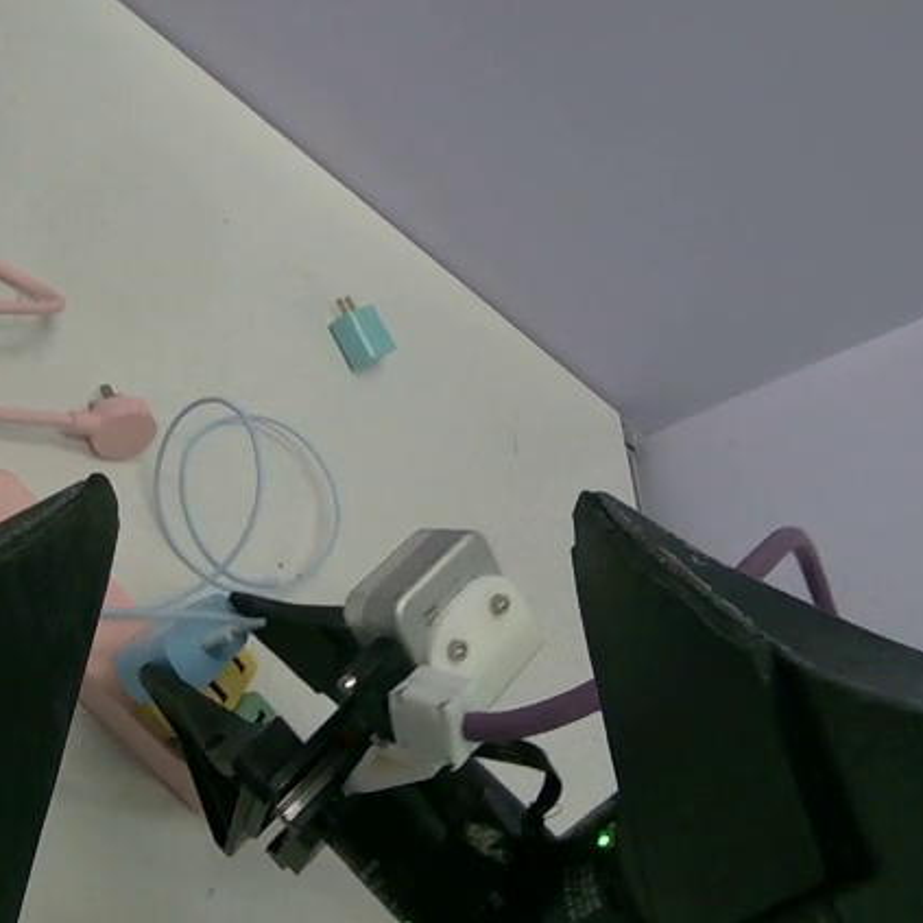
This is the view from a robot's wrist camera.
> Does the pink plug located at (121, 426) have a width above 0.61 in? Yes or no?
Yes.
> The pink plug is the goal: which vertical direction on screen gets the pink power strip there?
Up.
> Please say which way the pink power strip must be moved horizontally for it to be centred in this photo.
Right.
